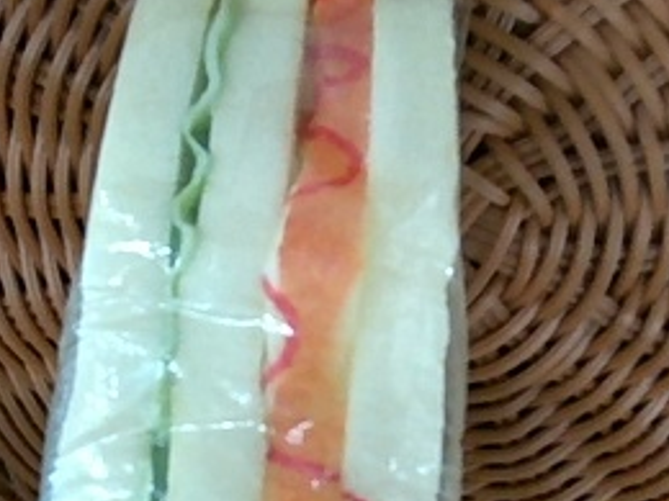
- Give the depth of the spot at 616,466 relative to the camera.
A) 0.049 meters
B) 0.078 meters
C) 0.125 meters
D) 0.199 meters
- D) 0.199 meters
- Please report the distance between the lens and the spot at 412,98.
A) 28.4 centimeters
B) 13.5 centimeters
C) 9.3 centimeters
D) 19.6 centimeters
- B) 13.5 centimeters
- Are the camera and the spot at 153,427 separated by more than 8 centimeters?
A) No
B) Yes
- B) Yes
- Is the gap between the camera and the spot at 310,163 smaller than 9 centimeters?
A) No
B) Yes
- A) No
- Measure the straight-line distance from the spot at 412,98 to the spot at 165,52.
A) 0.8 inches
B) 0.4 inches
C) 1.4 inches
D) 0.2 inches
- C) 1.4 inches
